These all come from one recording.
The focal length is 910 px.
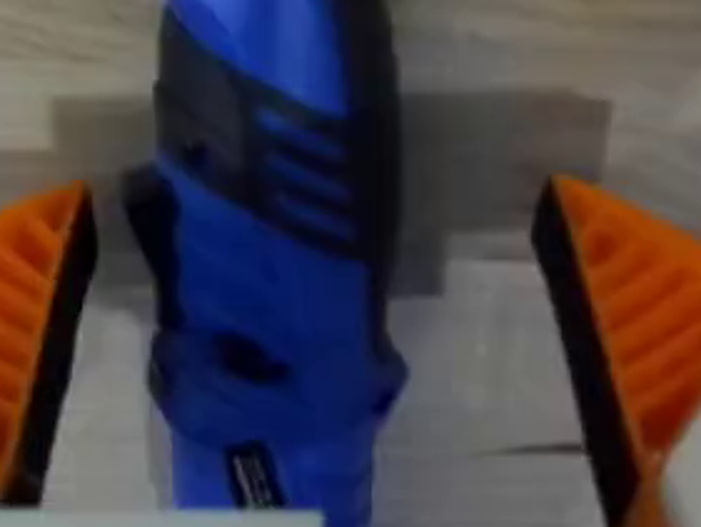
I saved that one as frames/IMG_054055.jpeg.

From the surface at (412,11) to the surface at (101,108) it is 0.071 m.
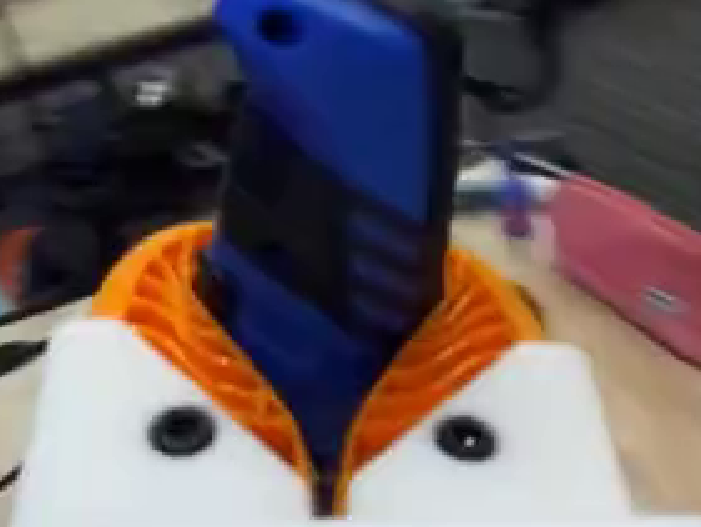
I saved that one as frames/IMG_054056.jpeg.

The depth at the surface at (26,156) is 2.719 m.
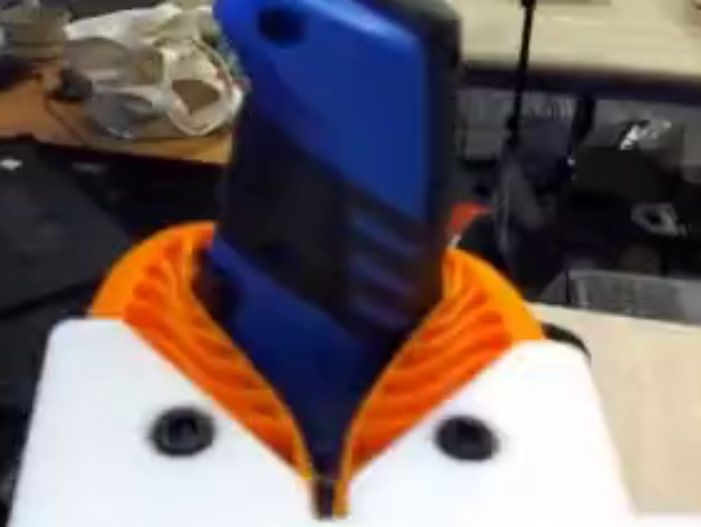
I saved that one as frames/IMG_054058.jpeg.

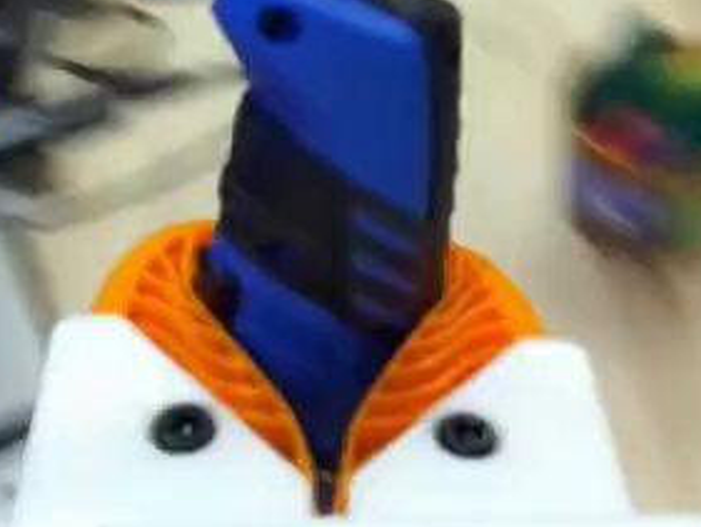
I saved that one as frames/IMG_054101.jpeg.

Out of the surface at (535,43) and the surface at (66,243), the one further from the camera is the surface at (535,43).
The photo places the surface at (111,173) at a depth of 0.732 m.
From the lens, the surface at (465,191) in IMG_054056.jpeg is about 1.042 m away.
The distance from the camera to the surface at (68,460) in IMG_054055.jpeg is 0.244 m.
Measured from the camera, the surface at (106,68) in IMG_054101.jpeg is 0.820 m away.
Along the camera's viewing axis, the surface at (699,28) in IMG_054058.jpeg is 2.131 m out.
